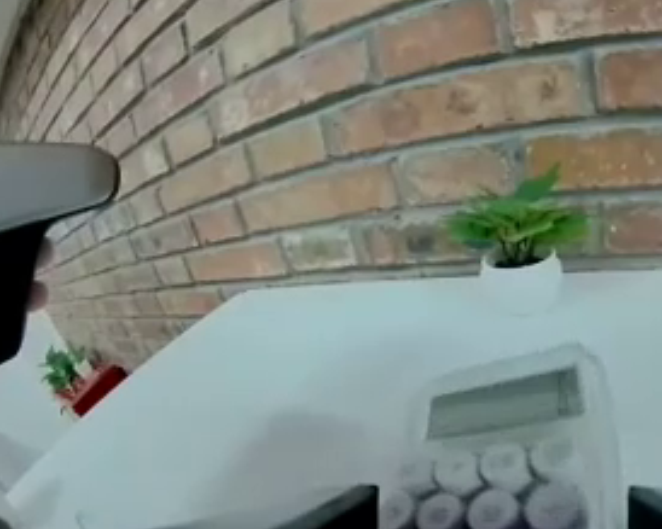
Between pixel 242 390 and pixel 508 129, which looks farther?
pixel 242 390

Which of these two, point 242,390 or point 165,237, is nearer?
point 242,390

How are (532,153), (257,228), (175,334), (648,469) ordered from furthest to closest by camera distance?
(175,334), (257,228), (532,153), (648,469)

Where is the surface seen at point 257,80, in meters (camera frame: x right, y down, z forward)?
(-0.086, -0.190, 0.397)

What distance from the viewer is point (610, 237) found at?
23.5 cm

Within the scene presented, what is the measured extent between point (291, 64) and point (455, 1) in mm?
171

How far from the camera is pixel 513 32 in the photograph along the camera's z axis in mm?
230

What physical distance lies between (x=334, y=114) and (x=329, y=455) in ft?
0.96

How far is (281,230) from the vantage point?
464 millimetres

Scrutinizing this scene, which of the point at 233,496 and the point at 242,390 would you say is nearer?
the point at 233,496

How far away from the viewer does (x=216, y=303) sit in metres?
0.63

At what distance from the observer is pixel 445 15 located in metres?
0.26

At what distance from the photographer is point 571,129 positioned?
22.8 cm

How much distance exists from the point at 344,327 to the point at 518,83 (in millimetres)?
250

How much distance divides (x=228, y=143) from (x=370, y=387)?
345 millimetres

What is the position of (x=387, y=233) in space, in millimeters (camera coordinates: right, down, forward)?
(55, -32, 371)

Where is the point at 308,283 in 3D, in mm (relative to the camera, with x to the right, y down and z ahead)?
(-28, 23, 474)

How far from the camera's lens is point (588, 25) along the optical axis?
19.3cm

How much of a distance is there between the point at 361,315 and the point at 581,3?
312 mm

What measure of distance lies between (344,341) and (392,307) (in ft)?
0.18

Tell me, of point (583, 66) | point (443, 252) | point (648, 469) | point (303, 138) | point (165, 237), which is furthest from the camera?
point (165, 237)

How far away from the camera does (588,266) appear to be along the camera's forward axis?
0.26 m

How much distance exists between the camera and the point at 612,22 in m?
0.18
